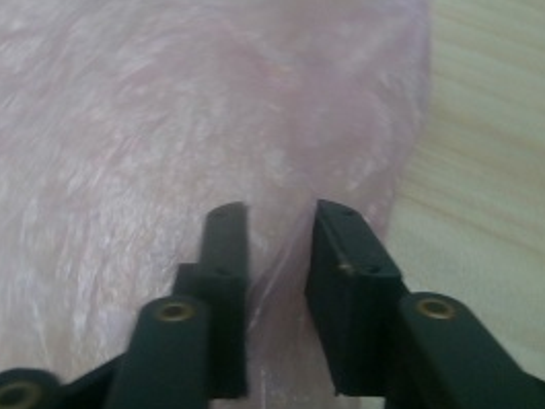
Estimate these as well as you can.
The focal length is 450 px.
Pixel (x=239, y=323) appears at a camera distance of 7.2 cm.
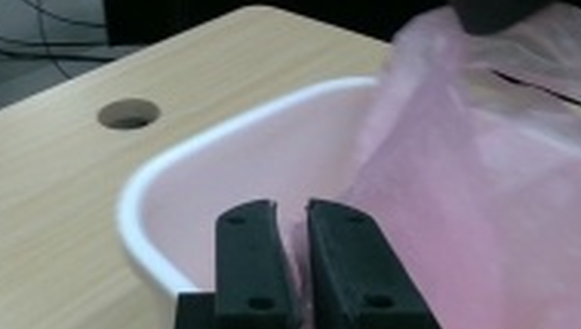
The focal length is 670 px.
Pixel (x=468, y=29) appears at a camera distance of 21.3 cm.
